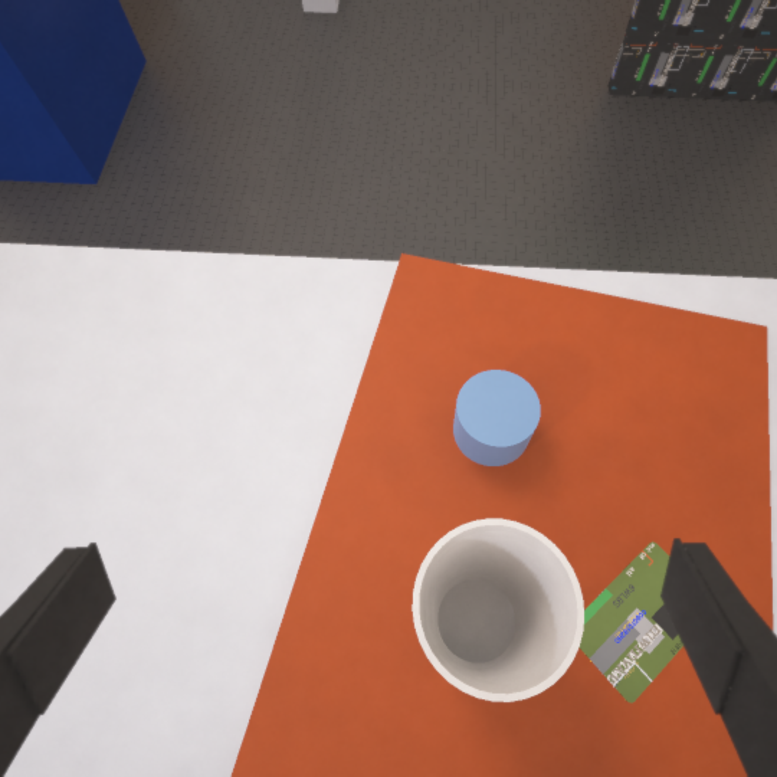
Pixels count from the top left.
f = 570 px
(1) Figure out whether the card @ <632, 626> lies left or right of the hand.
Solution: Relative to the end effector, the card @ <632, 626> falls on the right.
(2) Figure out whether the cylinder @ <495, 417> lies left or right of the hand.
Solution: Relative to the end effector, the cylinder @ <495, 417> falls on the right.
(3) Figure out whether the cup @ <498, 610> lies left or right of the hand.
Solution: Relative to the end effector, the cup @ <498, 610> falls on the right.
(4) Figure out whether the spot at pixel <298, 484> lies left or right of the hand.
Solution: Relative to the end effector, the spot at pixel <298, 484> falls on the left.
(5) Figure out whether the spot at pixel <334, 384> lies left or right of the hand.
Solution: Relative to the end effector, the spot at pixel <334, 384> falls on the left.
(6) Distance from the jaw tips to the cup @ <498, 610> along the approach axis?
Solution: Moving straight along its axis, the tool tip reaches the level of the cup @ <498, 610> after 17.6 cm.
